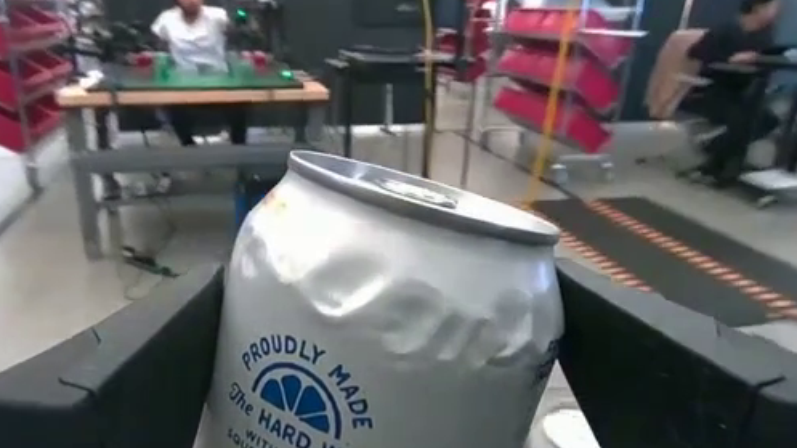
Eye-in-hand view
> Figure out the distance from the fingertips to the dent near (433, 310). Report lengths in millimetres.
Approx. 33 mm.
